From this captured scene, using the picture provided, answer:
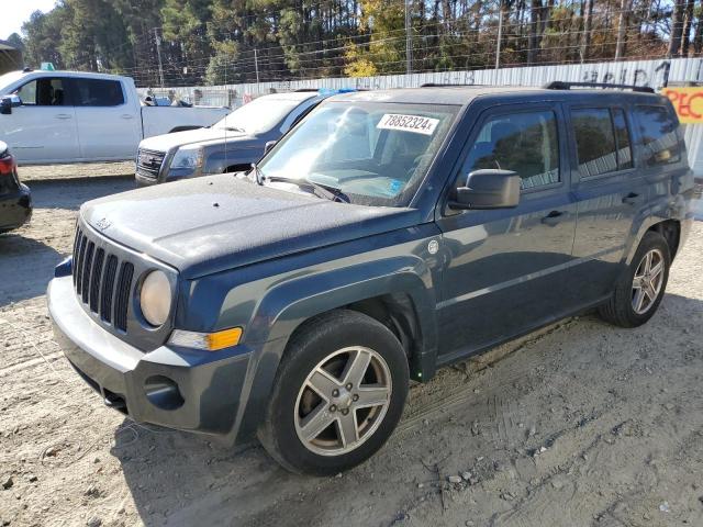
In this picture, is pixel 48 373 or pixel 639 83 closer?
pixel 48 373

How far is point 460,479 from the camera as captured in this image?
114 inches

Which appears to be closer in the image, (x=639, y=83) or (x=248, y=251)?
(x=248, y=251)

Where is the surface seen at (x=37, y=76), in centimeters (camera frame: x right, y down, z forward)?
(-589, -352, 1063)

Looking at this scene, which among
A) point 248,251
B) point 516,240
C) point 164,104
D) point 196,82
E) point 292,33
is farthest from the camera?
point 196,82

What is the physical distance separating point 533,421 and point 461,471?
717 millimetres

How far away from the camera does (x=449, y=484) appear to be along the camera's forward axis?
9.37ft

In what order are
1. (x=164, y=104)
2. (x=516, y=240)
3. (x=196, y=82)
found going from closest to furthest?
(x=516, y=240) → (x=164, y=104) → (x=196, y=82)

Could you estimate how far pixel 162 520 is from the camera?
8.46 ft

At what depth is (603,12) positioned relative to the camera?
2312 centimetres

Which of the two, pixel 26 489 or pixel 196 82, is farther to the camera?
pixel 196 82

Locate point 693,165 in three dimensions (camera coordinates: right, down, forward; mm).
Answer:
(5364, -1541, 8867)

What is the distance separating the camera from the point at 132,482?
111 inches

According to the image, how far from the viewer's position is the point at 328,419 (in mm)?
2783

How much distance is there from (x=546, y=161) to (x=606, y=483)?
1929 mm

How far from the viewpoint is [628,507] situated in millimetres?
2713

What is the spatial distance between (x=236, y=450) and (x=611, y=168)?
126 inches

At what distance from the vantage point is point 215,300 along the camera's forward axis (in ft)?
7.53

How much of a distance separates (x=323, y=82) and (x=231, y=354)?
25.5 m

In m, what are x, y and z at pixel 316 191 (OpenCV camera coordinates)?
(-0.20, -0.41, 3.26)

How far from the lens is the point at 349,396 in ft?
9.22

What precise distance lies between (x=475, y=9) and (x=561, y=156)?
26731 mm

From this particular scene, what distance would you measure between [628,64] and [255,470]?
14152mm
